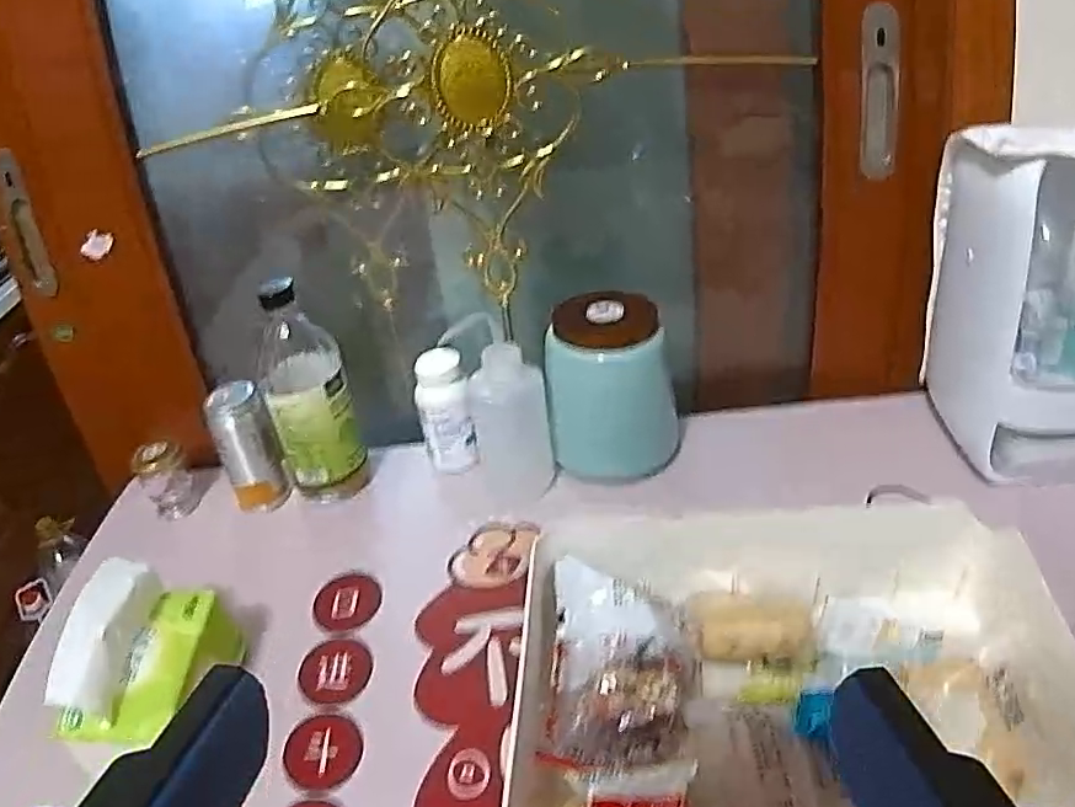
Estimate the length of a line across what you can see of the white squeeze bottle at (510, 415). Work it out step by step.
Actual size ~ 13.8 cm
Edge pixels: (500, 342), (522, 502)
Size in the image = sqrt((522 - 500)**2 + (502 - 342)**2) = 162 px
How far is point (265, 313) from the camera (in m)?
0.57
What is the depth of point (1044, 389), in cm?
49.5
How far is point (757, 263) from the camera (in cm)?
67.2
